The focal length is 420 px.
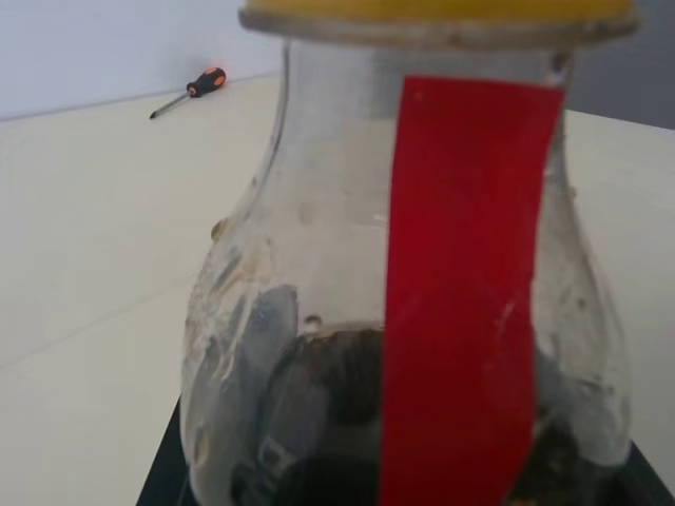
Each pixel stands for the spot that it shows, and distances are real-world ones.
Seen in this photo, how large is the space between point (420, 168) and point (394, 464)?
0.07m

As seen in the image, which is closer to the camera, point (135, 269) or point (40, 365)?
point (40, 365)

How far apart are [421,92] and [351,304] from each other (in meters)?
0.06

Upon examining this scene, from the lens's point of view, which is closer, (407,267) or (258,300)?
(407,267)

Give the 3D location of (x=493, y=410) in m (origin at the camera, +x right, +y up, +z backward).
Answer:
(0.024, -0.023, -0.062)

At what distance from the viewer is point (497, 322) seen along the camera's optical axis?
70 mm

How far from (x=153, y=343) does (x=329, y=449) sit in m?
0.14

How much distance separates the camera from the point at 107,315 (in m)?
0.20

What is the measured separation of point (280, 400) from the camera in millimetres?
69

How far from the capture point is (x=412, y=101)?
115mm

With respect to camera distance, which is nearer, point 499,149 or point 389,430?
point 389,430

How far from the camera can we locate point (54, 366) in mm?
171

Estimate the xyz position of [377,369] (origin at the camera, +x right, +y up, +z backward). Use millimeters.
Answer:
(6, -18, -66)

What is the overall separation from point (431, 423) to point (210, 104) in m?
0.54

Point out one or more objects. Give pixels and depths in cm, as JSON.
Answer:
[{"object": "drink", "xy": [328, 423], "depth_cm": 6.5}]

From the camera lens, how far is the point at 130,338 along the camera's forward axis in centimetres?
18.6

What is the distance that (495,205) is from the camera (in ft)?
0.32

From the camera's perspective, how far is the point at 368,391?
0.07m
